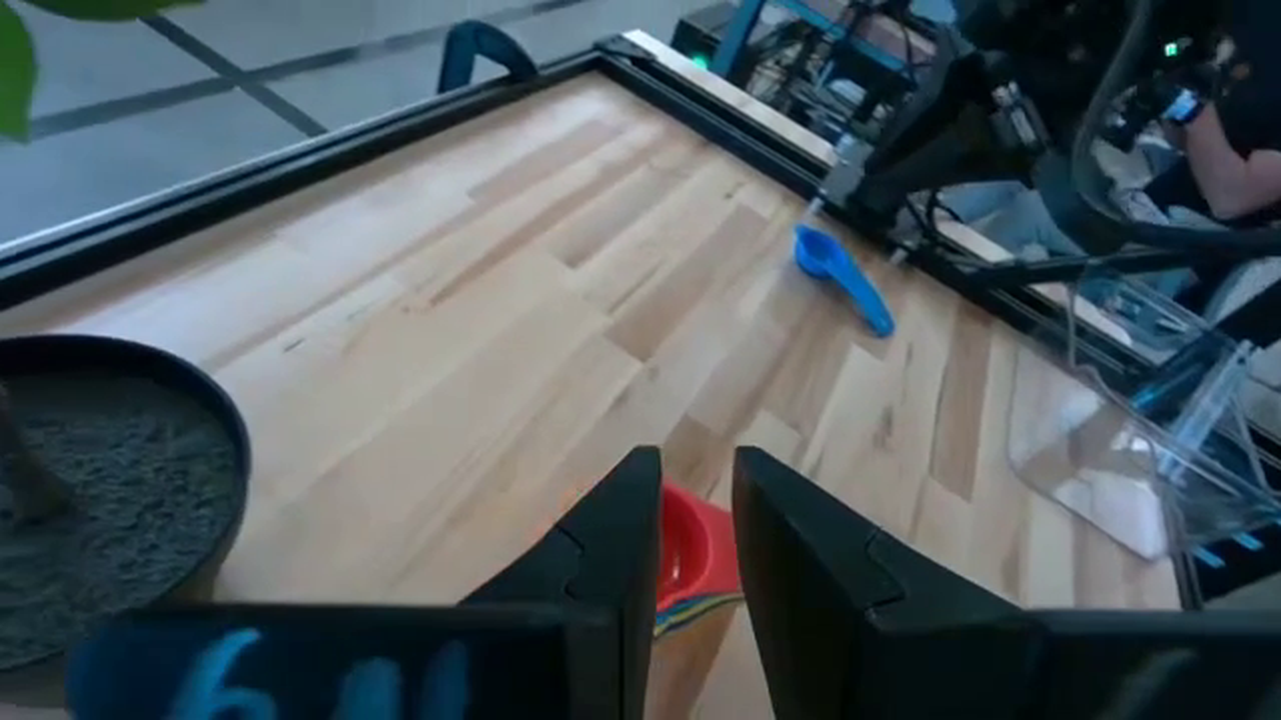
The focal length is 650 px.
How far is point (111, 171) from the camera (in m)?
1.525
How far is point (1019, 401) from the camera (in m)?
0.618
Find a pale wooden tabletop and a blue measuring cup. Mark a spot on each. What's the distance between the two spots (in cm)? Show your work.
Pale wooden tabletop: at (501, 261), depth ≈ 49.2 cm
Blue measuring cup: at (841, 279), depth ≈ 61.9 cm
Gap across the image ≈ 29.7 cm
Depth gap = 61.9 − 49.2 = 12.7 cm
Straight-line distance = √(gap across the image² + depth gap²) = √(29.7² + 12.7²) = 32.3 cm
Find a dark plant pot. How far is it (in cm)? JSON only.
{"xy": [111, 471], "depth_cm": 22.4}
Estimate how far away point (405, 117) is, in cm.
54.9
